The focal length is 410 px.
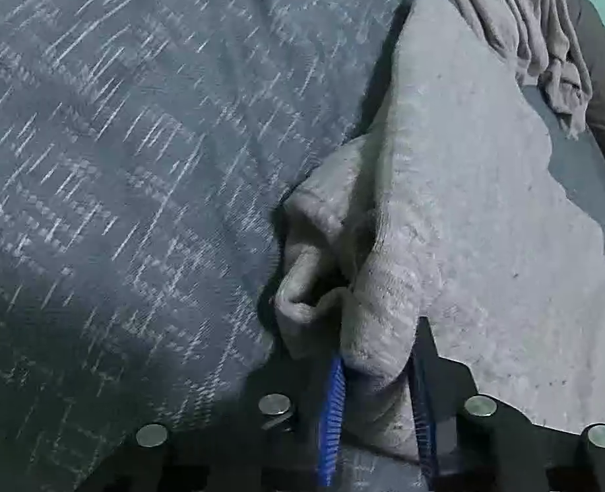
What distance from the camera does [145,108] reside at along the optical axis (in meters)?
0.110

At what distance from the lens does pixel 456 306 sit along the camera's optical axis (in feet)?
0.501

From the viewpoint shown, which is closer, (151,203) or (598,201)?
(151,203)

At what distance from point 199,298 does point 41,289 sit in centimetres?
4.4

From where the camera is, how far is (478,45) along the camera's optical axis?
0.841ft

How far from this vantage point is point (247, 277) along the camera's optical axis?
4.76 inches

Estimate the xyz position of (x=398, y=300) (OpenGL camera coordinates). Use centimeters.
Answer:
(2.4, -1.4, -10.1)

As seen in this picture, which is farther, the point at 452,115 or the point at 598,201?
the point at 598,201

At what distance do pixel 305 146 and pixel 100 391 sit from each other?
109 mm

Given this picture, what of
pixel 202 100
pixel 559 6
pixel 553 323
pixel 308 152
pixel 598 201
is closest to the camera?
pixel 202 100

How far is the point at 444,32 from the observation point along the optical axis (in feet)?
0.735

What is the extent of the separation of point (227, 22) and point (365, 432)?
157 millimetres

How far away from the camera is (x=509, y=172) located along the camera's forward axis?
0.229 metres

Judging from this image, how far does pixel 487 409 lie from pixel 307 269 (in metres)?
0.068

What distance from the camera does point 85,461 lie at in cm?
7.8

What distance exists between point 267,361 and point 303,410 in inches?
1.60

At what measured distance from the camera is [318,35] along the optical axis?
0.572 feet

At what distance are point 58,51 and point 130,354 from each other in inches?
3.37

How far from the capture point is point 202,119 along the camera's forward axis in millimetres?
122

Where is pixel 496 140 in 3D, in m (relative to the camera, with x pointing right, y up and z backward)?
(0.119, 0.065, -0.225)

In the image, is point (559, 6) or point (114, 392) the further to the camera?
point (559, 6)

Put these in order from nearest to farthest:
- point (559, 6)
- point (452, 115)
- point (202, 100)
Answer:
point (202, 100) < point (452, 115) < point (559, 6)

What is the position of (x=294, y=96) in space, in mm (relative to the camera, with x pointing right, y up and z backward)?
(-4, 58, -153)
